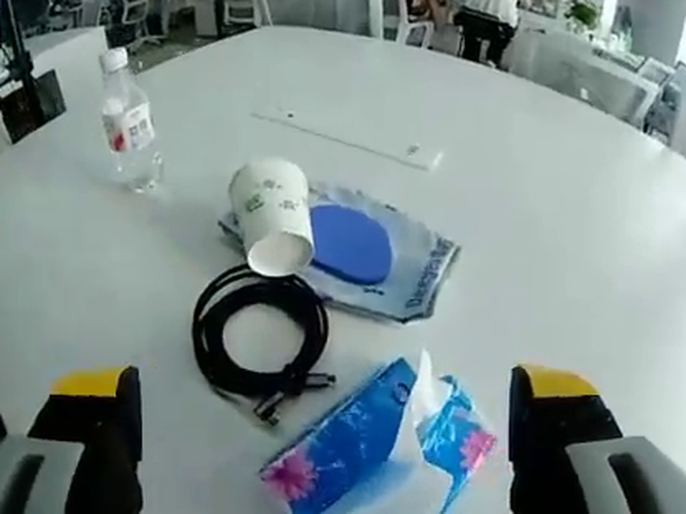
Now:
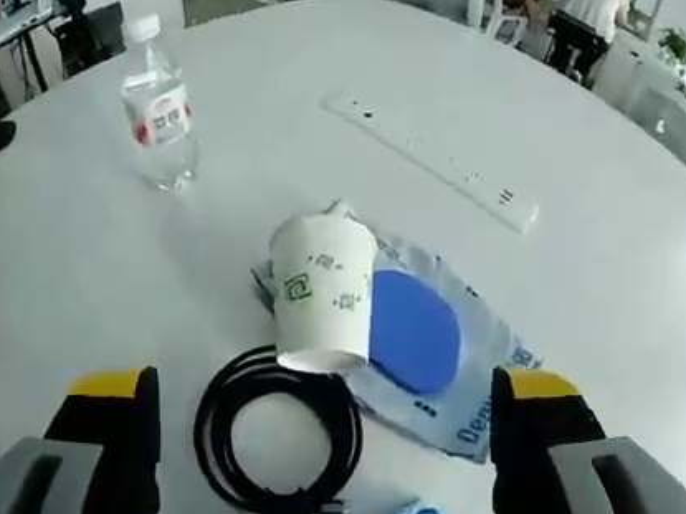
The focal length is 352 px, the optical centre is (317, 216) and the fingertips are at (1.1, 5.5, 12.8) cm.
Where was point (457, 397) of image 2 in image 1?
[397, 280]
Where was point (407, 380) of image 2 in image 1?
[354, 274]
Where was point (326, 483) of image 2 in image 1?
[306, 356]
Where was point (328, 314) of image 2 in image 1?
[277, 213]
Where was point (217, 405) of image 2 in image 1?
[207, 316]
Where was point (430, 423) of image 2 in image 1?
[380, 300]
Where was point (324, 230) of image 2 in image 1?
[265, 165]
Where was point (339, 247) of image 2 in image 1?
[277, 174]
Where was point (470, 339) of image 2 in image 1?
[397, 240]
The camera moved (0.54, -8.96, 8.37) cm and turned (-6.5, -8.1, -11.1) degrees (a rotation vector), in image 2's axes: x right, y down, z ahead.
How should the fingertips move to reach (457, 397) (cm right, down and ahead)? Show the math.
Same point in image 1: (397, 280)
Lens distortion: too large to triangulate
Depth by eye ~ 21.2 cm
Right of the camera ~ 9.9 cm
Down from the camera ~ 12.9 cm
From the fingertips = (right, down, depth) - fingertips = (9.9, 12.9, 21.2) - (1.1, 5.5, 12.8) = (8.8, 7.4, 8.4) cm
Between the fingers? no
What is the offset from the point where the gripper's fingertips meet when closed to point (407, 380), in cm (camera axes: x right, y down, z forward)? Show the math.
Same point in image 1: (354, 274)
Lens distortion: too large to triangulate
Depth by eye ~ 22.0 cm
Right of the camera ~ 6.3 cm
Down from the camera ~ 11.4 cm
From the fingertips = (right, down, depth) - fingertips = (6.3, 11.4, 22.0) - (1.1, 5.5, 12.8) = (5.2, 5.9, 9.2) cm
Between the fingers? no
